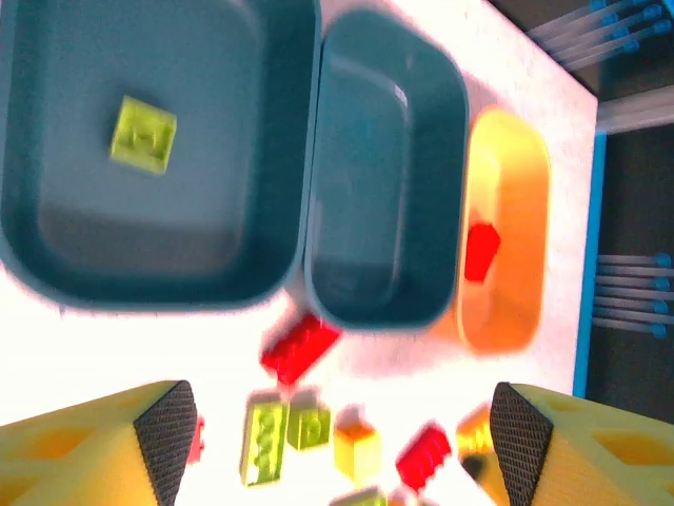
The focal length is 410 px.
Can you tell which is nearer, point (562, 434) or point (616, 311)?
point (562, 434)

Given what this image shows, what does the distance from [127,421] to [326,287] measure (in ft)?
0.96

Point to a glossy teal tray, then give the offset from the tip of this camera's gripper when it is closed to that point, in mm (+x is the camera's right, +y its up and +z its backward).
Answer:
(212,216), offset (-92, 60, -205)

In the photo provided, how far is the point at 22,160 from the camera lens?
223mm

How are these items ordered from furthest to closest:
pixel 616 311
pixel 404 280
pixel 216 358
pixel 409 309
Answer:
pixel 616 311 > pixel 404 280 > pixel 409 309 > pixel 216 358

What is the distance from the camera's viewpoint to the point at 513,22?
21.04 inches

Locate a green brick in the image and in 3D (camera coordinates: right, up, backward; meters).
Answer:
(143, 133), at (-0.119, 0.073, -0.251)

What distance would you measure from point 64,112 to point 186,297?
0.436 feet

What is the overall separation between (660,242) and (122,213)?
76.9 centimetres

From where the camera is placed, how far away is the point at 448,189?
38.2 centimetres

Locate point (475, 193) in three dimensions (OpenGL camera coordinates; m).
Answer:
(0.164, 0.070, -0.485)

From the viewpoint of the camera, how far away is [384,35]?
0.33 metres

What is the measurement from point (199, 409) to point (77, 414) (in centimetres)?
25.0

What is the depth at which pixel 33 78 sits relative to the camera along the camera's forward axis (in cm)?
22.5

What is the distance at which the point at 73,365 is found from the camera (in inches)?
9.89

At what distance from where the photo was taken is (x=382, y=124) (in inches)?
15.54

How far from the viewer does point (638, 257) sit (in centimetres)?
67.5

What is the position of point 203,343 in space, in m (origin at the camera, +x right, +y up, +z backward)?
(-0.098, -0.067, -0.300)

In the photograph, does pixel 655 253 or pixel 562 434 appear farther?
pixel 655 253
